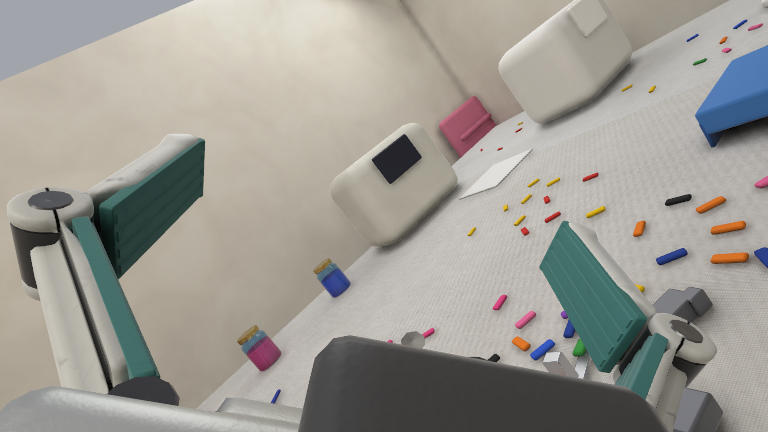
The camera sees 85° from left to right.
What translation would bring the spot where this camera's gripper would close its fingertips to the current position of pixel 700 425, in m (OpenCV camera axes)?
(0.271, 0.183, 0.190)

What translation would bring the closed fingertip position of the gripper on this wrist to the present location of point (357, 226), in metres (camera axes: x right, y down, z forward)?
(-0.117, 0.050, 1.687)

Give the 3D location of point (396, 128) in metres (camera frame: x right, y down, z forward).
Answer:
(0.082, -0.572, 2.766)

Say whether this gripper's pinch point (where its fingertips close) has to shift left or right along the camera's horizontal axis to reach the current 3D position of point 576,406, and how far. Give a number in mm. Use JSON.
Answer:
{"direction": "right", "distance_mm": 16}

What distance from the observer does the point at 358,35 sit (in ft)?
9.067

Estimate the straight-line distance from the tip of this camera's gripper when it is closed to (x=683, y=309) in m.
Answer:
0.482

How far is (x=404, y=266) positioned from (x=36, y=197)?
1.362m

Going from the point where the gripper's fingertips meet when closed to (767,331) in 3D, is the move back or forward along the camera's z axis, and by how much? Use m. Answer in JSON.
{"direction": "forward", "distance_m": 0.254}

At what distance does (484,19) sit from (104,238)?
2868mm

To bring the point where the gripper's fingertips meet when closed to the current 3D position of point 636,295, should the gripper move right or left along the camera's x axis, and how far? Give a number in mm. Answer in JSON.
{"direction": "right", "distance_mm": 79}

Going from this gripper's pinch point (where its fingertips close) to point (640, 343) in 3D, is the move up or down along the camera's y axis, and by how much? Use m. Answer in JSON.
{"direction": "down", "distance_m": 0.042}

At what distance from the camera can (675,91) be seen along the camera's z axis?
117.6 centimetres

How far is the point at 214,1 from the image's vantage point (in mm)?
2374

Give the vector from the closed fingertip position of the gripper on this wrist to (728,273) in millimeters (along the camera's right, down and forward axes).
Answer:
(424, 75, 348)

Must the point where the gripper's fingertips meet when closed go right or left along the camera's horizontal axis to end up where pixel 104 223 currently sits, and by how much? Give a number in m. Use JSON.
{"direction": "left", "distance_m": 0.073}

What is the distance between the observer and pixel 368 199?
1.706 metres

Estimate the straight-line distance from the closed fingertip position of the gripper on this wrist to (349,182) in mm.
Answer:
1541

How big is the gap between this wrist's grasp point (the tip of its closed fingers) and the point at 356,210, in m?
1.598

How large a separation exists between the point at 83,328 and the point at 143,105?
7.890 feet

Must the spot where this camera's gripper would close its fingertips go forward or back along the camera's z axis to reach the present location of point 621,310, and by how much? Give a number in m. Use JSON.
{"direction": "back", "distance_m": 0.044}
